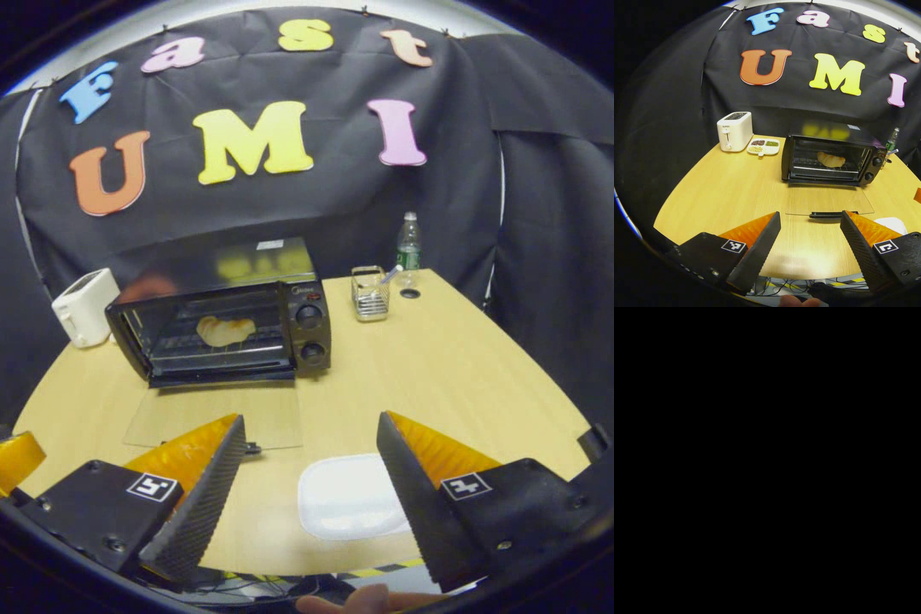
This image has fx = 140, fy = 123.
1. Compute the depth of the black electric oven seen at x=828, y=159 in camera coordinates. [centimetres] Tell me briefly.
About 41.3 centimeters.
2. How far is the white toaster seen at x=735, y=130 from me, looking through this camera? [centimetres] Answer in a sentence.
That's 55.4 centimeters.
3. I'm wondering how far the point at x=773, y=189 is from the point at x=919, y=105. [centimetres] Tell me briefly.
Estimated: 117.8 centimeters.
